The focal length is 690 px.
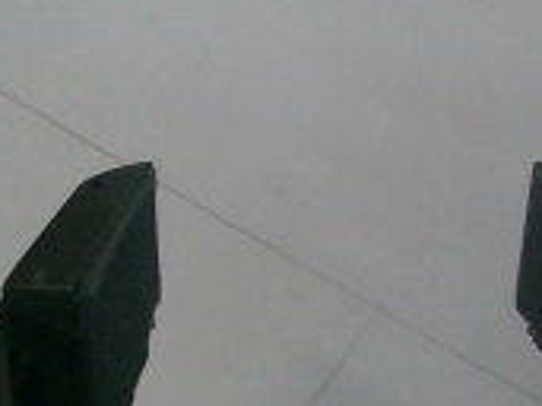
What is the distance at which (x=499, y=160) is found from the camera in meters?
0.19

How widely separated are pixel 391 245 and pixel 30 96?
0.14m

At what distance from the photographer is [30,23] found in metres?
0.27

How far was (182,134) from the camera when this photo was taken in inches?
8.68

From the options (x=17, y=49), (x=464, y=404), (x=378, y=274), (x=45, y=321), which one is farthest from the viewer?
(x=17, y=49)

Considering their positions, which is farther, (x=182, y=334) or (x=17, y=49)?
(x=17, y=49)

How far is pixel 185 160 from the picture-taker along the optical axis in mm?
214

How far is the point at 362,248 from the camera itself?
18.4 cm

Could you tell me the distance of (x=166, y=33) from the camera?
0.25 meters

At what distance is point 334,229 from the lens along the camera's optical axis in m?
0.19

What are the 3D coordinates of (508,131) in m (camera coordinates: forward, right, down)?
(0.194, 0.067, -0.020)

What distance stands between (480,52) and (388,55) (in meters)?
0.03

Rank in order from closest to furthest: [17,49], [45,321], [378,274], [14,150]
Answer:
[45,321] → [378,274] → [14,150] → [17,49]

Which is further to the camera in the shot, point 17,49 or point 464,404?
point 17,49

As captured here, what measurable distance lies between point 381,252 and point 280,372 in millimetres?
41

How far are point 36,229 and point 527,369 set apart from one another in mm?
145

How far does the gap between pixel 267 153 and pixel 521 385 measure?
9.6cm

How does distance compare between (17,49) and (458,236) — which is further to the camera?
(17,49)

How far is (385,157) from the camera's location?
19.9 centimetres

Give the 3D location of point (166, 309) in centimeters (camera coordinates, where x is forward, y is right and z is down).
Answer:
(18.6, -2.8, 2.8)

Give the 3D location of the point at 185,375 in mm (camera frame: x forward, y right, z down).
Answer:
(174, -21, 43)

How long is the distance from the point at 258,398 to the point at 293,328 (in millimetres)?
19

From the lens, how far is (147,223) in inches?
3.71
